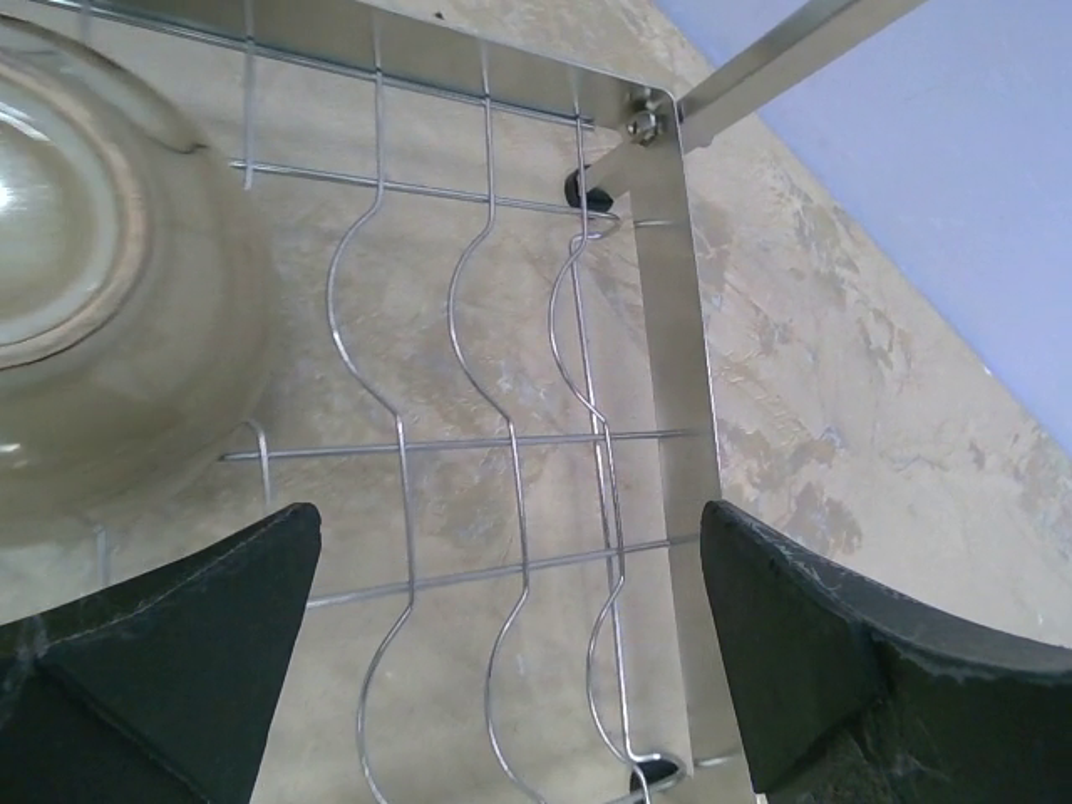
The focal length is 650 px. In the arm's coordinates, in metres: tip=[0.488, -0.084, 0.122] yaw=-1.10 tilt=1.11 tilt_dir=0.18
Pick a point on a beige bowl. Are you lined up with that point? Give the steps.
Beige bowl: at (136, 272)
Going straight down, the gripper lands at: (375, 526)
Offset right in the picture ≈ -0.077 m
Offset up in the picture ≈ 0.040 m
Picture right, in the arm's axes = (cos(yaw), sin(yaw)) = (cos(-1.10), sin(-1.10)) = (0.454, -0.891)
Picture up, in the arm's axes = (-sin(yaw), cos(yaw)) = (0.891, 0.454)
Move = offset right × picture right + offset up × picture up = -0.077 × (0.454, -0.891) + 0.040 × (0.891, 0.454) = (0.001, 0.087) m
New position = tip + move = (0.488, -0.084) + (0.001, 0.087) = (0.489, 0.003) m
Distance to move = √(0.001² + 0.087²) = 0.087 m
Lined up (within 0.02 m)? 0.087 ≥ 0.02, so no
